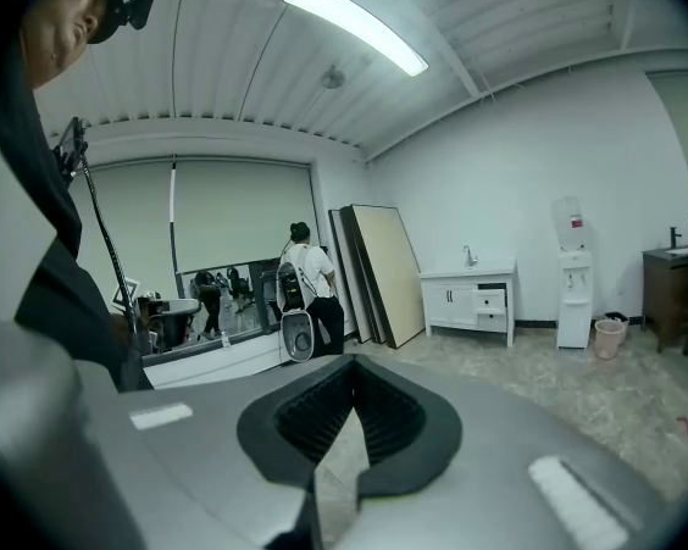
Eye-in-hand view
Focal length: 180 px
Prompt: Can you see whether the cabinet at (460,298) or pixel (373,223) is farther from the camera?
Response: It would be pixel (373,223).

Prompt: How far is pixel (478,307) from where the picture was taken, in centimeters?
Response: The depth is 143.1 centimeters.

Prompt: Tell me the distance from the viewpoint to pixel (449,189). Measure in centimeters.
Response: 201.8 centimeters or so.

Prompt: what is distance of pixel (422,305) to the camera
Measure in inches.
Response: The depth is 96.2 inches.

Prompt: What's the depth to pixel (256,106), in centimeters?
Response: Its depth is about 148.9 centimeters.

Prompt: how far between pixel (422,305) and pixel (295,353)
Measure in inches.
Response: Best guess: 69.3 inches.

